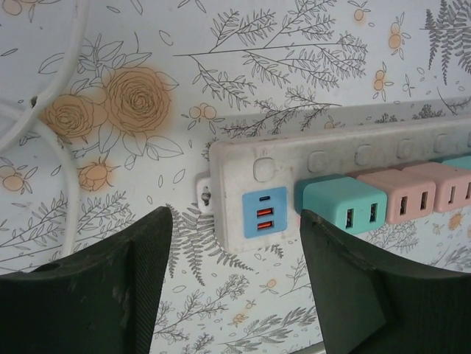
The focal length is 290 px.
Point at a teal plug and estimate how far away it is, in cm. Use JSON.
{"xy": [347, 202], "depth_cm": 16.6}
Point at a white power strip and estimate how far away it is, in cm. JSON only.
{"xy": [252, 164], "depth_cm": 19.1}
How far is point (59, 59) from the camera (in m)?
0.167
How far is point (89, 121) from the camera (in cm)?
18.0
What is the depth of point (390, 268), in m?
0.072
